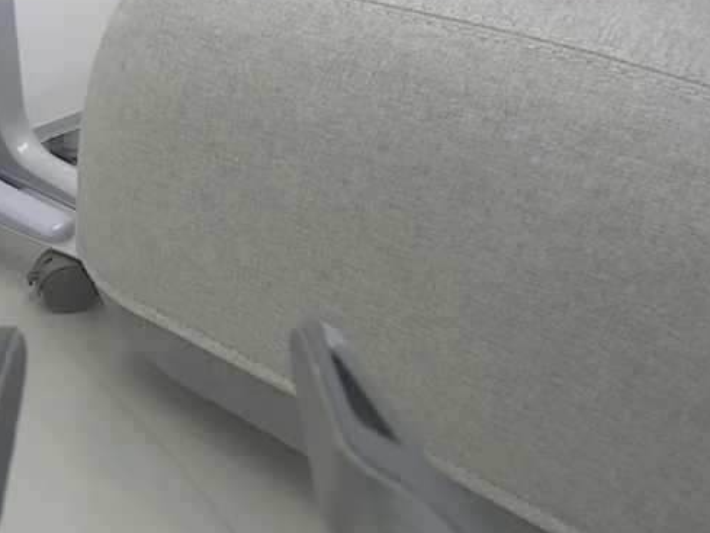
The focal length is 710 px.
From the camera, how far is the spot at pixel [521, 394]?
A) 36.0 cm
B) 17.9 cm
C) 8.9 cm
A
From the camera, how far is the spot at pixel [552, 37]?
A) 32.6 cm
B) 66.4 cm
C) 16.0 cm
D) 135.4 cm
A
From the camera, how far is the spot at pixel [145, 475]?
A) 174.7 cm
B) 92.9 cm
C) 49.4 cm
C
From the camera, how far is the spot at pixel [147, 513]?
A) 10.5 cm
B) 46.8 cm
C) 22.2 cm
B
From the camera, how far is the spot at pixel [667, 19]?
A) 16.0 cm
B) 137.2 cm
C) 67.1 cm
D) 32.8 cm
D
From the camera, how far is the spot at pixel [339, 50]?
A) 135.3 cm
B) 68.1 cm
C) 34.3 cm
C
